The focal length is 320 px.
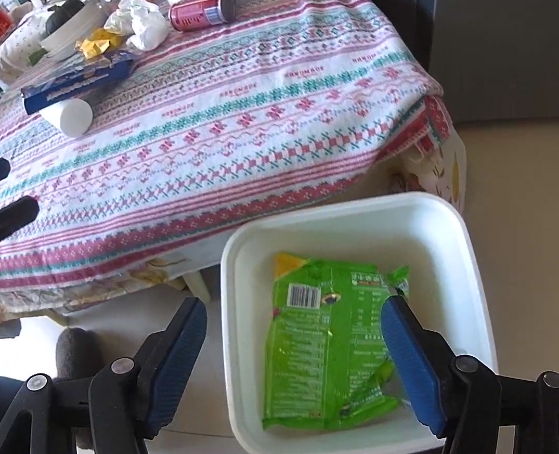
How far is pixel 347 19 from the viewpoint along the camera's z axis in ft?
1.032

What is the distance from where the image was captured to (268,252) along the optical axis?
32.5cm

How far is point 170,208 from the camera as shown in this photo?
265 millimetres

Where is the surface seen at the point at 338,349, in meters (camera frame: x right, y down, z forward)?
(0.057, 0.120, 0.294)

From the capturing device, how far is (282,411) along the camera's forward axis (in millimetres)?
263

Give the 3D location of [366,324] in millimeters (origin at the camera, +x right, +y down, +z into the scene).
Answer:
(86, 97, 301)

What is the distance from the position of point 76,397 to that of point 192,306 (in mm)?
54

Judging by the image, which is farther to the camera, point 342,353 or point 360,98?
point 342,353

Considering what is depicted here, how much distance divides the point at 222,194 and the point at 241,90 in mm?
120

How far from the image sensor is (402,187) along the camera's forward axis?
1.154 ft

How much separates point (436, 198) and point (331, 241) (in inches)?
4.50

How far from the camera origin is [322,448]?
220 mm

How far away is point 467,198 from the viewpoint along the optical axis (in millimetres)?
510

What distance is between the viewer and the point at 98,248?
10.88 inches

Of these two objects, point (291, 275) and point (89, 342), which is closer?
point (291, 275)

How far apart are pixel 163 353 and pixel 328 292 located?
0.815ft

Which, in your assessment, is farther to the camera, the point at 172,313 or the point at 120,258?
the point at 172,313

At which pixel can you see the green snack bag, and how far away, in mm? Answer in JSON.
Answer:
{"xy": [329, 342], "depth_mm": 297}

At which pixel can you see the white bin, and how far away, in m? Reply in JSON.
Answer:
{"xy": [454, 228], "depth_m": 0.253}
